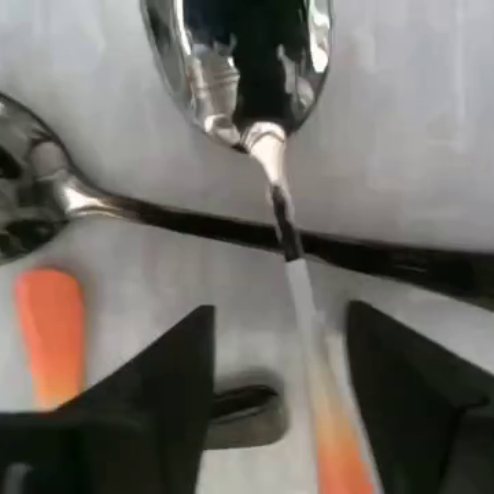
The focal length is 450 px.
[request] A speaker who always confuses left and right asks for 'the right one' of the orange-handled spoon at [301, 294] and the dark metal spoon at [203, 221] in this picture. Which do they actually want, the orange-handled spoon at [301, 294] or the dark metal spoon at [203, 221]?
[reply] The dark metal spoon.
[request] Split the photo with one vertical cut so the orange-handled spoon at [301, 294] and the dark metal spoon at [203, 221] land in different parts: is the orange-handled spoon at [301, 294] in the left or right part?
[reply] Right.
